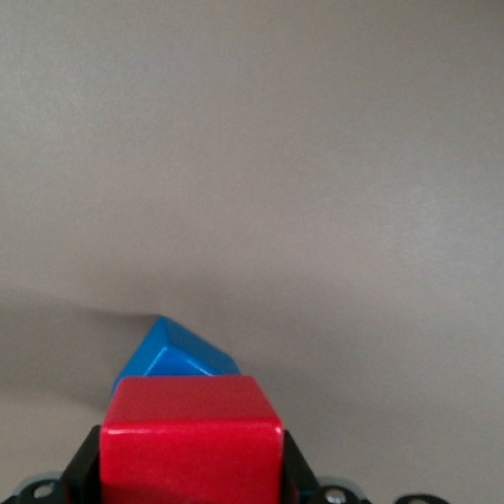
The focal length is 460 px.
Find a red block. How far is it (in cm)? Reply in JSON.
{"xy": [191, 444], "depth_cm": 12.4}
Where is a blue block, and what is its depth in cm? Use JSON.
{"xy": [169, 351], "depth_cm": 20.7}
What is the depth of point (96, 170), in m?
0.229
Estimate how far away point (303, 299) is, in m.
0.261
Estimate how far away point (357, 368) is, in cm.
27.6
